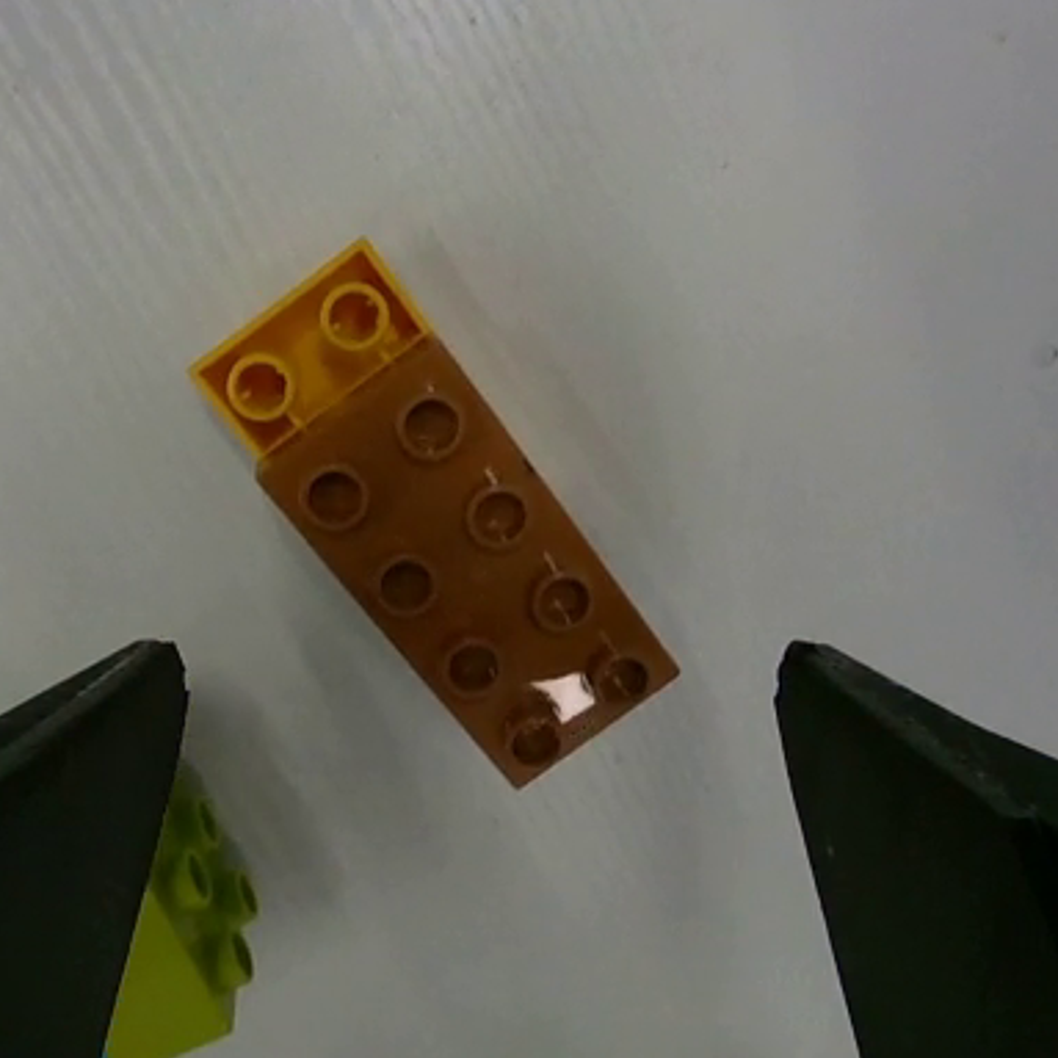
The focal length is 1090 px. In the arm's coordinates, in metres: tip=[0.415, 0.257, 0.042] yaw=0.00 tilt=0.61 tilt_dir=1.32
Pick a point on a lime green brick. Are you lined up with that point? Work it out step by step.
Lime green brick: pixel (186, 973)
Going straight down, the gripper lands at: (469, 650)
Gap right in the picture ≈ -0.043 m
Gap up in the picture ≈ -0.049 m
Picture right, in the arm's axes = (cos(yaw), sin(yaw)) = (cos(0.00), sin(0.00)) = (1.000, 0.000)
Picture up, in the arm's axes = (-sin(yaw), cos(yaw)) = (0.000, 1.000)
Move = gap right × picture right + gap up × picture up = -0.043 × (1.000, 0.000) + (-0.049) × (0.000, 1.000) = (-0.043, -0.049) m
Target = tip + move = (0.415, 0.257) + (-0.043, -0.049) = (0.372, 0.208) m
Distance to move = √((-0.043)² + (-0.049)²) = 0.065 m
Lined up (within 0.02 m)? 0.065 ≥ 0.02, so no
